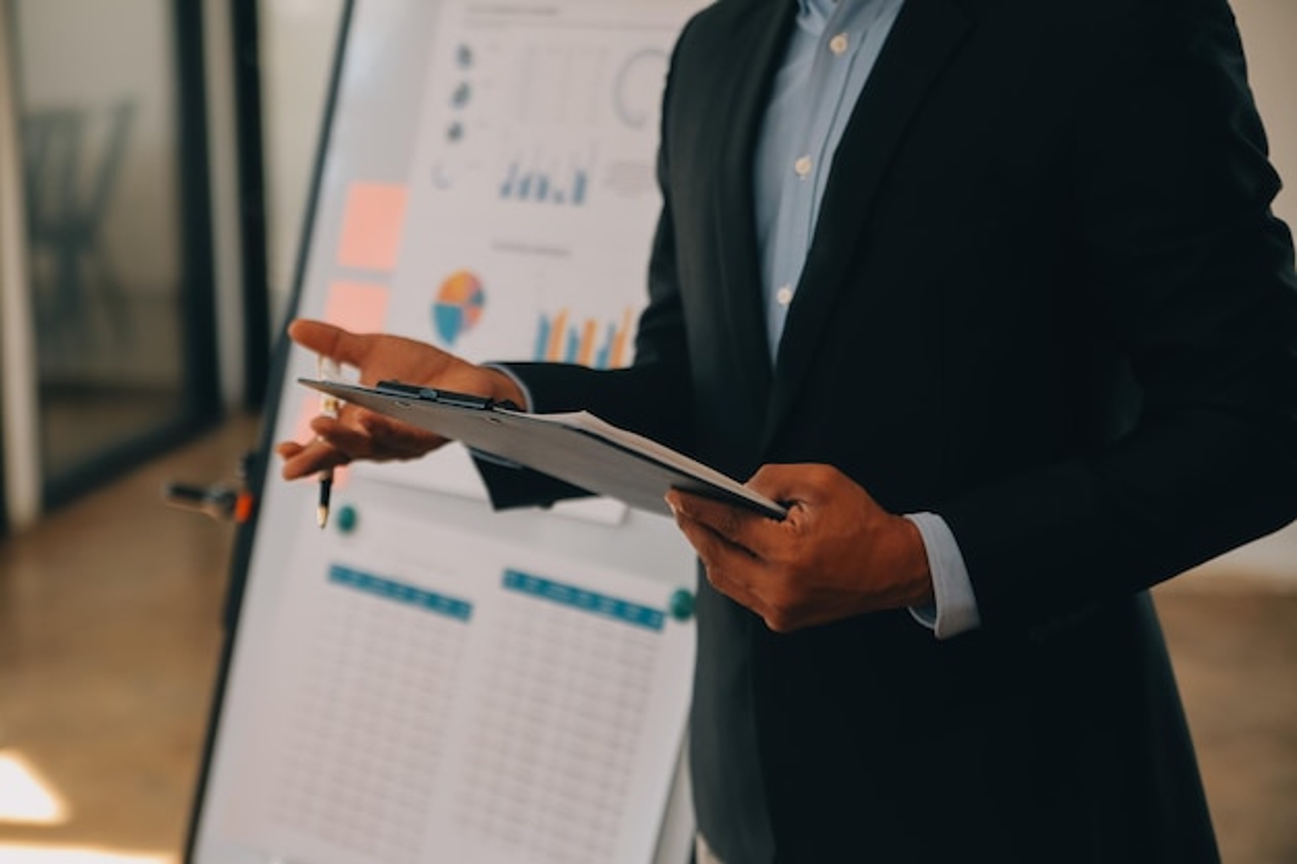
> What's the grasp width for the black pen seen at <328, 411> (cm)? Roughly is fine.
1 cm.
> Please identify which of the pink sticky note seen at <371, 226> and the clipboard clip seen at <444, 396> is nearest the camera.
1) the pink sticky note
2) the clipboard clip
2)
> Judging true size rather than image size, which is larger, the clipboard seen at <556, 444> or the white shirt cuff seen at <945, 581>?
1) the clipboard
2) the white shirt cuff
1)
